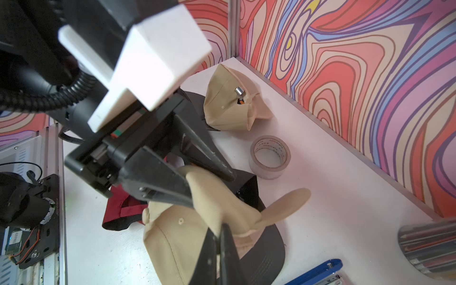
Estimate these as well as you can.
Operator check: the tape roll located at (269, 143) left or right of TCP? Right.
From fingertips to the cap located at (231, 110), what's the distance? 351 millimetres.
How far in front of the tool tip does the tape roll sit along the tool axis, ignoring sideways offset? 329 millimetres.
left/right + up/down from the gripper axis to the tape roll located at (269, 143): 132 millimetres right / 109 millimetres down.
